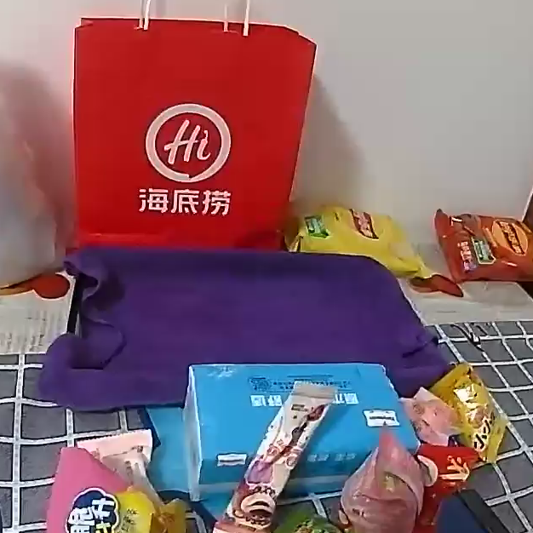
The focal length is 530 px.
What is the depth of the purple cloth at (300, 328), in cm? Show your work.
True size ≈ 33.5 cm
Edge pixels: (74, 328), (425, 328)
Size in pixels = 425 - 74 = 351 px
Depth = focal length × true size / size in pixels = 530 × 33.5 / 351 = 50.6 cm
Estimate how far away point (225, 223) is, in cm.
55.4
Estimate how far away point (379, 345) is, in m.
0.51
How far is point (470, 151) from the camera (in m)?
0.66
